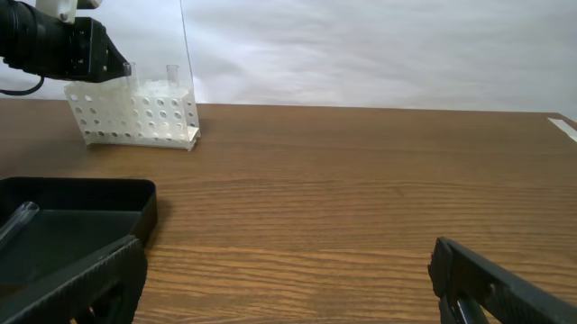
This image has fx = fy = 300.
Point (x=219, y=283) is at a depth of 274 mm.
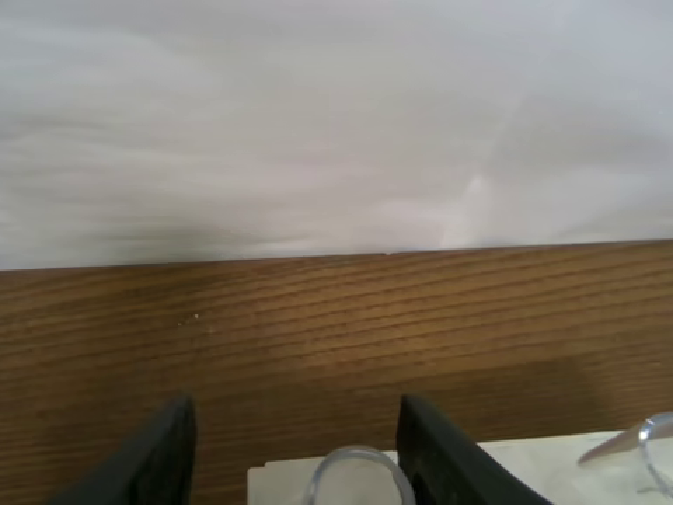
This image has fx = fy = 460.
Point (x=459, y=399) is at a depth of 227 mm.
